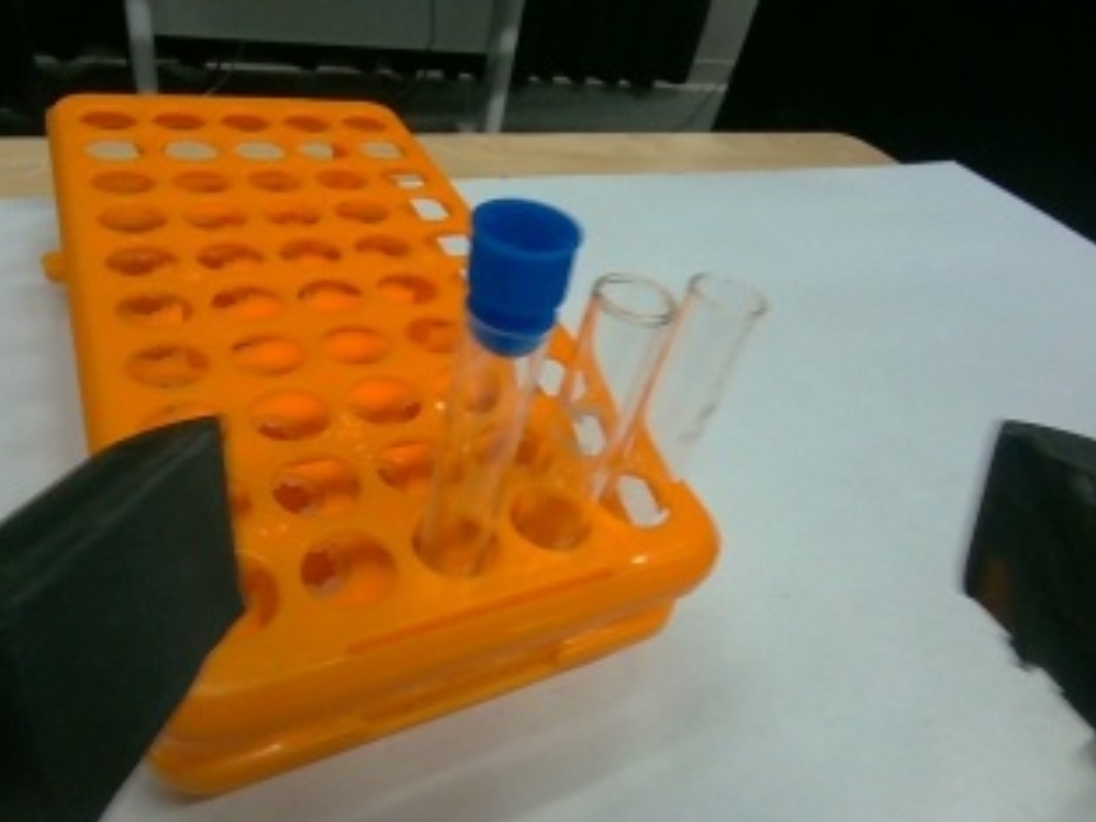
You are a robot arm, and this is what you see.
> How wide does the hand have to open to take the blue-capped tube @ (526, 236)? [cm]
1.4 centimeters
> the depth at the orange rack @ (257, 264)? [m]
0.222 meters
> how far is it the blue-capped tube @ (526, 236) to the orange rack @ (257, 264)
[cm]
13.6 centimeters
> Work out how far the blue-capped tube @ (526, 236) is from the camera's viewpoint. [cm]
11.2 centimeters
